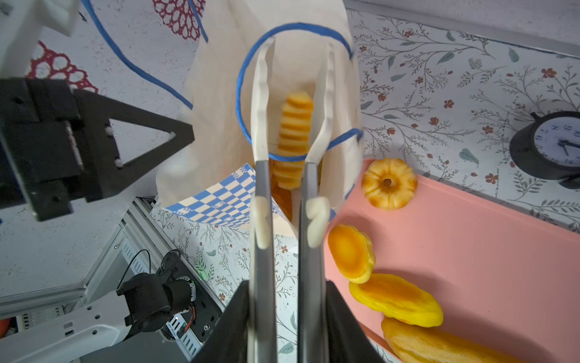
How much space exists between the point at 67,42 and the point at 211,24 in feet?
1.170

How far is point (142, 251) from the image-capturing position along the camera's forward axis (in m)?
0.543

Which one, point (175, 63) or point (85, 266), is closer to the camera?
point (175, 63)

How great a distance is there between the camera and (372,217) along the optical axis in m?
0.376

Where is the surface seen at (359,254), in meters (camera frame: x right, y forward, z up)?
(0.113, 0.319, -0.114)

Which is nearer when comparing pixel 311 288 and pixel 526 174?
pixel 311 288

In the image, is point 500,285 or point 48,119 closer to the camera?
point 48,119

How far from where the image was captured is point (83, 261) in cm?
56.9

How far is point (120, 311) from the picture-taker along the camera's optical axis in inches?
12.32

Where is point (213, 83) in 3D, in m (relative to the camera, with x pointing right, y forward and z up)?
(-0.080, 0.218, 0.094)

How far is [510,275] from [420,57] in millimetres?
389

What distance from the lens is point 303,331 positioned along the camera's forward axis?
7.1 centimetres

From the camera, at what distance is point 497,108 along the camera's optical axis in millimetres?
353

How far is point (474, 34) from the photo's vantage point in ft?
1.309

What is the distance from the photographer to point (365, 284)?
1.070ft

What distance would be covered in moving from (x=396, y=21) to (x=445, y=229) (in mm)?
425

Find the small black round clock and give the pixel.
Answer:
(548,147)

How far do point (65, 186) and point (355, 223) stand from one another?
0.377 meters
